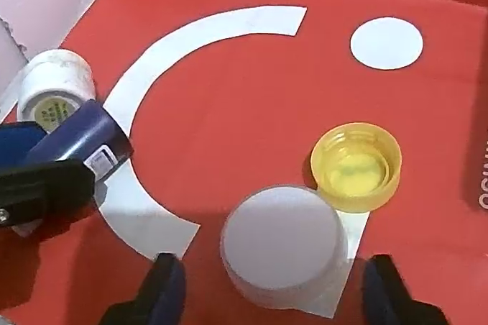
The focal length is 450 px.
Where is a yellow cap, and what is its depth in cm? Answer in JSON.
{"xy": [355, 165], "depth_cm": 15.5}
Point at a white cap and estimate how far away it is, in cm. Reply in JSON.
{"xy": [283, 244], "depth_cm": 13.6}
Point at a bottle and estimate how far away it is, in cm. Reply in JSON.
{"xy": [88, 136], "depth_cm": 15.7}
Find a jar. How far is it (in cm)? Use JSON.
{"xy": [57, 86], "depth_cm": 16.8}
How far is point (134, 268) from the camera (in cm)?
15.1
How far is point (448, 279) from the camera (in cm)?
13.2
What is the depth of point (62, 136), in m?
0.15
